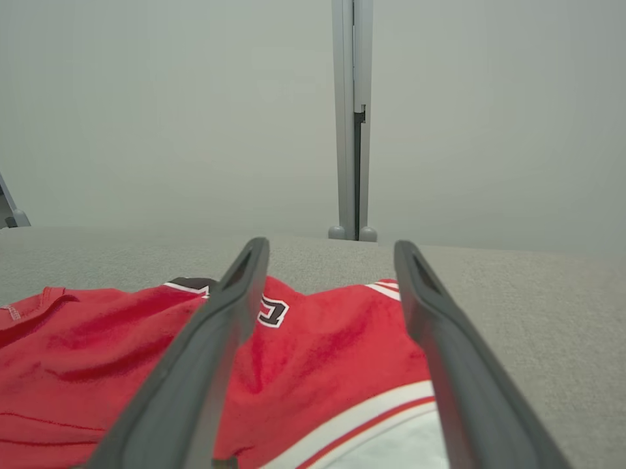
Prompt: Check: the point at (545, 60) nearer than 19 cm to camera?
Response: no

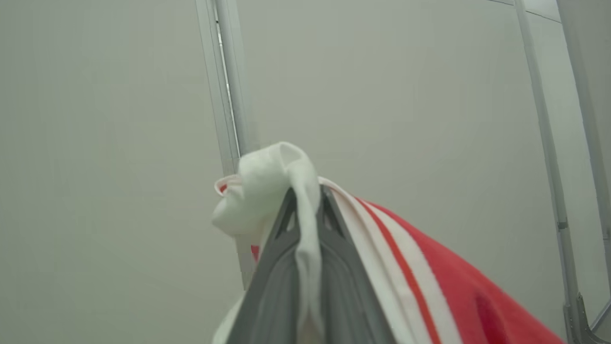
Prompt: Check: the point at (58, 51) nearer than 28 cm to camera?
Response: no

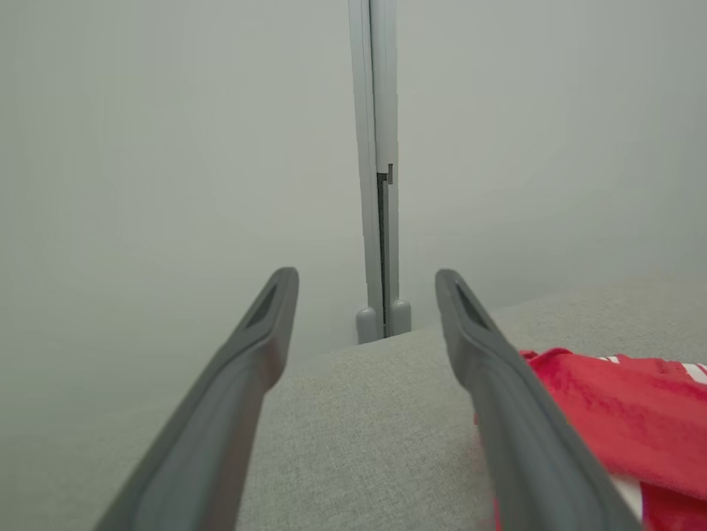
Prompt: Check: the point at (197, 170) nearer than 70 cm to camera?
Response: yes

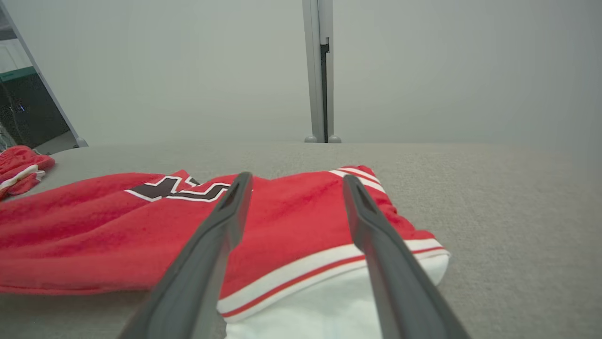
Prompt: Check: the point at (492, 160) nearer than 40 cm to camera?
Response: yes

